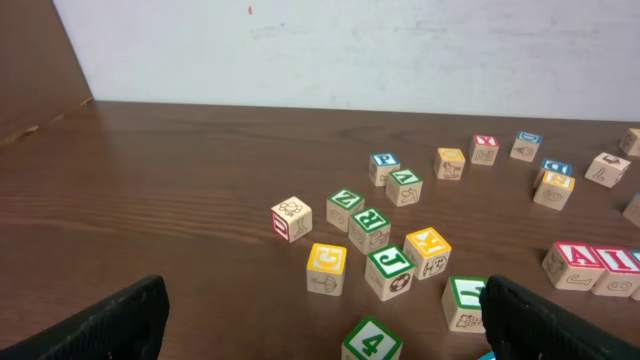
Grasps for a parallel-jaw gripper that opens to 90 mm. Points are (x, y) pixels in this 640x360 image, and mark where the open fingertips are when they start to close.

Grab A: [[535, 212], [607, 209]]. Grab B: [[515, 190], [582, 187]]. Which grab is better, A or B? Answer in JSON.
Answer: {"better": "B", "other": "slips"}

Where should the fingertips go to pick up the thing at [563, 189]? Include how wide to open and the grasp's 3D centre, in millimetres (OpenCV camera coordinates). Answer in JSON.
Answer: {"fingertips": [[523, 181], [577, 197]], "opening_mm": 57, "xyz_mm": [275, 10, 390]}

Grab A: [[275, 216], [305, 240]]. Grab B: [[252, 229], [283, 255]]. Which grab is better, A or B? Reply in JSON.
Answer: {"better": "A", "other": "misses"}

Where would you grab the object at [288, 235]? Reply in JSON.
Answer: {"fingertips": [[265, 231], [316, 218]]}

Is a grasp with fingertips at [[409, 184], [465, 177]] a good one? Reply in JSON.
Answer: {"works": false, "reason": "finger_hits_object"}

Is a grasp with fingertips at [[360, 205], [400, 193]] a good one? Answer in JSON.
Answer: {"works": false, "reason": "finger_hits_object"}

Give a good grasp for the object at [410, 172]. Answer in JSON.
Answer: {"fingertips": [[372, 198], [430, 186]]}

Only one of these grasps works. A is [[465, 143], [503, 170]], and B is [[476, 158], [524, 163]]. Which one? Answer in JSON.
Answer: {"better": "A", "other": "finger_hits_object"}

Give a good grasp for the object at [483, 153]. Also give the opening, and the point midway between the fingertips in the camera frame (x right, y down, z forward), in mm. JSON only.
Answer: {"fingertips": [[461, 153], [500, 157]], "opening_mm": 53, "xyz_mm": [222, -35, 454]}

